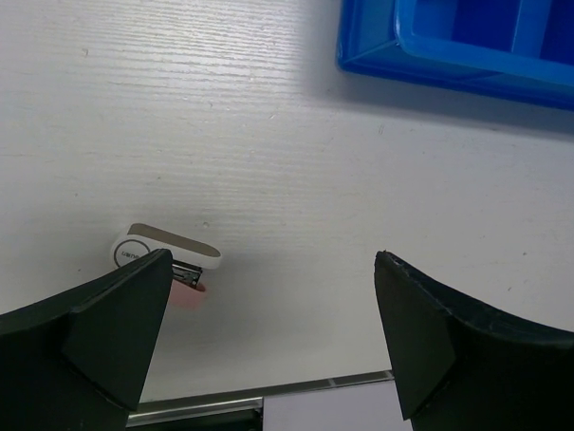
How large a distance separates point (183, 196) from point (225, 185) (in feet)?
0.09

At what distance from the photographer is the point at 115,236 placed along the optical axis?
23.9 cm

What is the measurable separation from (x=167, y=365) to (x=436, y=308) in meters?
0.23

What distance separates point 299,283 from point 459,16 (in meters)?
0.22

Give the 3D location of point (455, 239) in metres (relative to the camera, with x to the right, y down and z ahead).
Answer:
(0.142, 0.020, 0.312)

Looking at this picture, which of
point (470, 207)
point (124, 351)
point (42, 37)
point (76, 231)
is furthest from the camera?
point (470, 207)

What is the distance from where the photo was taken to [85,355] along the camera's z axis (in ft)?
0.29

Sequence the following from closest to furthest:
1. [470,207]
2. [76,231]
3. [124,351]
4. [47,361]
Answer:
[47,361]
[124,351]
[76,231]
[470,207]

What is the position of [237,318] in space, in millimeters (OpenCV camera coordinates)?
(-36, 76, 275)

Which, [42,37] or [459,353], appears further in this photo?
[42,37]

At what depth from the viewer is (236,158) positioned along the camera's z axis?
0.25 m

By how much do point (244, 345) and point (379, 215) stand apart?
143mm

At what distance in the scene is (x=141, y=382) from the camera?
121 millimetres

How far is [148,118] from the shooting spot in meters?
0.23

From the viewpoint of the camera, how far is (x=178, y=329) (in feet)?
0.87

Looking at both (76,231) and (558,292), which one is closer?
(76,231)

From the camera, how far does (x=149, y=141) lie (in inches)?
9.14

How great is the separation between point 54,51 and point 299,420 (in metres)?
0.31

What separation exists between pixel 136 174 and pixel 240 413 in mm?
199

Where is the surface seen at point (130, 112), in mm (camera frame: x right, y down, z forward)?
(-96, -63, 226)

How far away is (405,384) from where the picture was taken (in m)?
0.11

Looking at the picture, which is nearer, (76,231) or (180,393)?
(76,231)

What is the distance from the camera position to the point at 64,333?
7.9 centimetres
